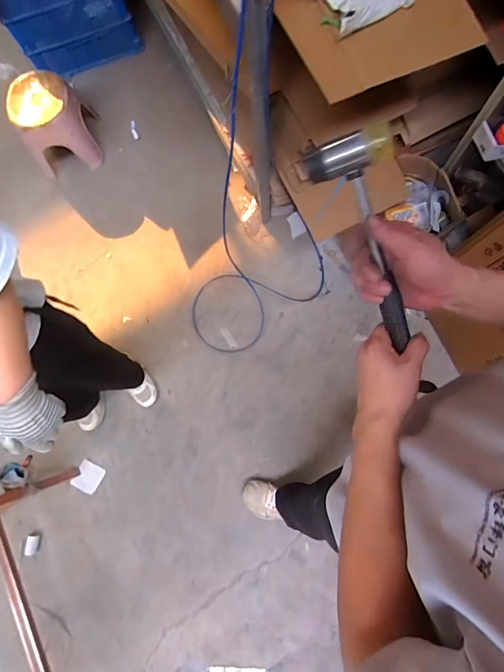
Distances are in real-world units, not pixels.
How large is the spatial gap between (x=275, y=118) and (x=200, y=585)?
65.55 inches

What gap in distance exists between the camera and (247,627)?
1.364 m

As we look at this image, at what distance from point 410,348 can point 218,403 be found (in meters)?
1.185

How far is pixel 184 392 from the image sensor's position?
155.3 centimetres

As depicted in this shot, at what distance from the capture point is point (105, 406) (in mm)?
1527

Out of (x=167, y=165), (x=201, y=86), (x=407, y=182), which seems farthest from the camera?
(x=167, y=165)

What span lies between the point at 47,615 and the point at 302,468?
1021 millimetres

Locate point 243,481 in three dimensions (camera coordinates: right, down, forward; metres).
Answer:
(-0.031, 0.544, 1.439)

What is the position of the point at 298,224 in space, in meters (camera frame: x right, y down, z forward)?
(0.208, -0.498, 1.641)

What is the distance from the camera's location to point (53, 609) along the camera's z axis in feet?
4.550

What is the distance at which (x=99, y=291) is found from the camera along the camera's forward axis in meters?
1.666

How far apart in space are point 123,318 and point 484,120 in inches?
58.92

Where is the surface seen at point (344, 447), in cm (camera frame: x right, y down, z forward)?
(36.0, 43.3, 146.7)

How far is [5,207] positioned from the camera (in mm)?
1900

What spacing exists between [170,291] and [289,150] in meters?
0.748

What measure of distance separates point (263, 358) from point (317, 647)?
1.067m

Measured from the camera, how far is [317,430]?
1.473m

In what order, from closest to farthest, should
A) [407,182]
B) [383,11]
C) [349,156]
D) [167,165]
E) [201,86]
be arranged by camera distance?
[349,156]
[383,11]
[407,182]
[201,86]
[167,165]

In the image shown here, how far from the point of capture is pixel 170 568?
1.436m

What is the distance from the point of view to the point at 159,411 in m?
1.512

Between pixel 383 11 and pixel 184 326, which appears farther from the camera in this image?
pixel 184 326

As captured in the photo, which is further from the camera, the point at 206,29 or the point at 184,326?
the point at 184,326

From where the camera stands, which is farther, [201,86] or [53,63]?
[53,63]
